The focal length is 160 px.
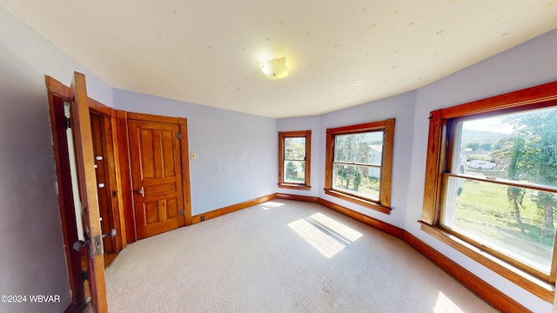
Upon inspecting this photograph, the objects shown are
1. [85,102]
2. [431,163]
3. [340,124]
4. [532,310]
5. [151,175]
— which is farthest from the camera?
[340,124]

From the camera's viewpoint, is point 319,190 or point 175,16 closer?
point 175,16

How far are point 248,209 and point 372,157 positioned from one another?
9.05 feet

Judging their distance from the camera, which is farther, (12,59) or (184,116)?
(184,116)

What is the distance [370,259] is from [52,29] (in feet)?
11.9

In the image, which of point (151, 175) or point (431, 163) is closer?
point (431, 163)

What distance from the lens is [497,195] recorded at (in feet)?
5.06

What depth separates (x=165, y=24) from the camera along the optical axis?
3.57 ft

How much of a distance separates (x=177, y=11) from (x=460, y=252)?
3.27 meters

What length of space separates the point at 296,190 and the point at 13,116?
396 cm

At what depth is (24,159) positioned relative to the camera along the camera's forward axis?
1020 millimetres

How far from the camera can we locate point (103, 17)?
1022mm

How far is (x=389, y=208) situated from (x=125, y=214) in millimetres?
4029

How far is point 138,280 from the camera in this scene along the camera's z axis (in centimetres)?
172

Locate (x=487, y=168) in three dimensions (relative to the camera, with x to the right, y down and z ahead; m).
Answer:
(2.07, 0.12, 1.59)

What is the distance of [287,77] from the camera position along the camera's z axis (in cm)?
187

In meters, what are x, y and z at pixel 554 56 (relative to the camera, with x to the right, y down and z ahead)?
(1.96, -0.71, 1.14)

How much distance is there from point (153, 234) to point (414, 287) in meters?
3.50

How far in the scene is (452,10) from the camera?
973 millimetres

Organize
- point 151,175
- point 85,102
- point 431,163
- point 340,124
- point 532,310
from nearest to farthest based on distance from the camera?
point 85,102 < point 532,310 < point 431,163 < point 151,175 < point 340,124

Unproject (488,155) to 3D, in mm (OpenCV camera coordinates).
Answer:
(2066, -13, 1581)

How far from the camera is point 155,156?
8.30ft

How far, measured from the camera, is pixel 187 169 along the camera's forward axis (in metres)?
2.82
